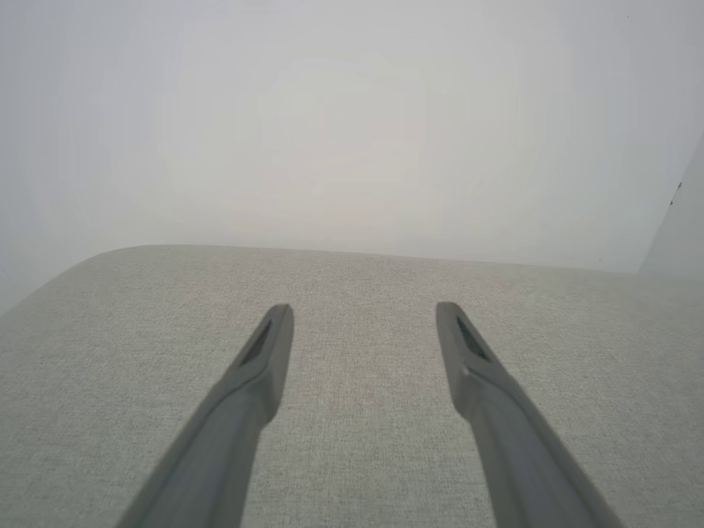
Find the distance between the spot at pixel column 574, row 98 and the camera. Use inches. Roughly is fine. about 22 inches
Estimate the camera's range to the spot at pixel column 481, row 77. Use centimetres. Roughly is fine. about 55 centimetres
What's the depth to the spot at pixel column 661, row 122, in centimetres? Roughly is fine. about 58 centimetres
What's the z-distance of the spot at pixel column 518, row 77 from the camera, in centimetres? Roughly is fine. about 55 centimetres
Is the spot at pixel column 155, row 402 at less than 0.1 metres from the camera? no
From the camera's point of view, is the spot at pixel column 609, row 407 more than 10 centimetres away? yes
